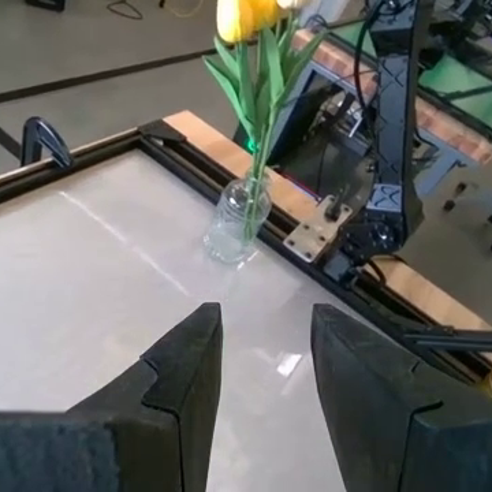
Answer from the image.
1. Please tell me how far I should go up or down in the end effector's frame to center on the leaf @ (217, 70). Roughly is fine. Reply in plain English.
Move the gripper 3 in up.
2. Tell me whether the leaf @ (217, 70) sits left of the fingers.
Yes.
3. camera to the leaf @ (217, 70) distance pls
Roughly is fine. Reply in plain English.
About 18 in from the camera.
